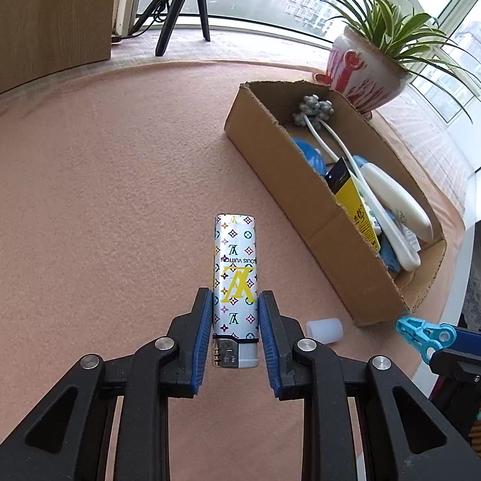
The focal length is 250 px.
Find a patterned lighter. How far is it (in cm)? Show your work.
Location: (235, 265)
Edges: (213, 291), (257, 291)
Apparent span = 257 - 213 = 44 px
Real span: about 2.1 cm
Depth = focal length * real span / apparent span = 250 * 2.1 / 44 = 11.9 cm
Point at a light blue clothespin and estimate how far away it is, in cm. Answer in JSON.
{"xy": [426, 337], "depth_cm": 12.6}
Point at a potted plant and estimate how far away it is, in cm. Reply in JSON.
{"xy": [372, 57], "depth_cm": 29.0}
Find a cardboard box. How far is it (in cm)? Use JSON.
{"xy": [259, 126], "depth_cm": 21.2}
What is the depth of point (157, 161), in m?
0.218
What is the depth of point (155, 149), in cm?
22.3
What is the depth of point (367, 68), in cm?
30.8
